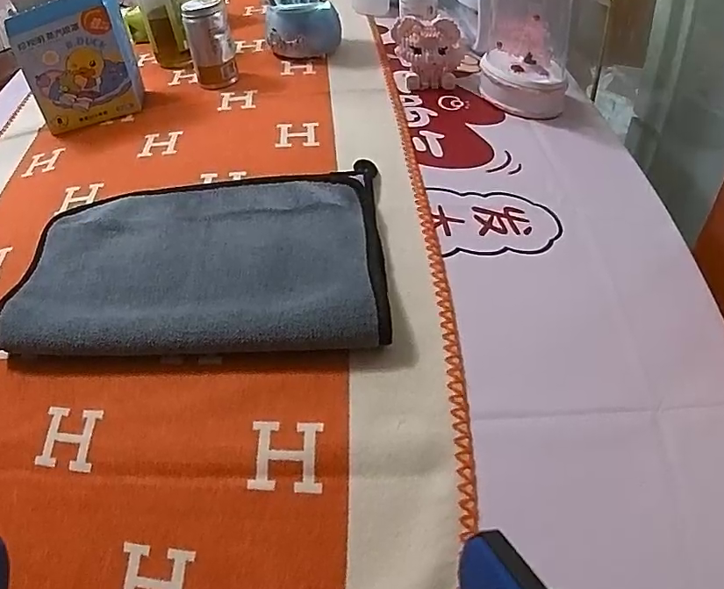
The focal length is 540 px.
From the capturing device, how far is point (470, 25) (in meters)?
0.67

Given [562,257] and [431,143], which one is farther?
[431,143]

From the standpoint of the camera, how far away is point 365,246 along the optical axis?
0.40 m

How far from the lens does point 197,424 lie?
319 mm

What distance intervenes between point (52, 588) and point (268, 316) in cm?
22.2

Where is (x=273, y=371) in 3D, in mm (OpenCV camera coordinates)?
(-58, 51, 347)

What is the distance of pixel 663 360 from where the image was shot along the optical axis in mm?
364

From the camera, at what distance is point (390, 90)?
60.4 cm

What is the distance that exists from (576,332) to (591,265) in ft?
0.26

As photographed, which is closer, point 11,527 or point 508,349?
point 11,527

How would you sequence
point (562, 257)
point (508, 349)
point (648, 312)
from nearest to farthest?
point (508, 349)
point (648, 312)
point (562, 257)

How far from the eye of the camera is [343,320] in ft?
1.13

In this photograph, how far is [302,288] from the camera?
0.37m

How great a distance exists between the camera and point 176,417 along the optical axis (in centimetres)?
32.2

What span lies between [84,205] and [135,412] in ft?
0.78

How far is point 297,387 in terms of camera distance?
34.0 centimetres

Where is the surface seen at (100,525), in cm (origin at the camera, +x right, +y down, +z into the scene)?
(-15.2, 13.6, 27.0)

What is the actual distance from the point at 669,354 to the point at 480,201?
20.7 cm

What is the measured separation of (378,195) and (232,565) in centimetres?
32.6

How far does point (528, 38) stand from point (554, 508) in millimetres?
488

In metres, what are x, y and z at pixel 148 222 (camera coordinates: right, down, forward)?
(-0.180, -0.066, 0.434)

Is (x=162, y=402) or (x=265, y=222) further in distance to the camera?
(x=265, y=222)

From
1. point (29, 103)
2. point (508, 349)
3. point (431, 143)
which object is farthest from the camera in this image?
point (29, 103)
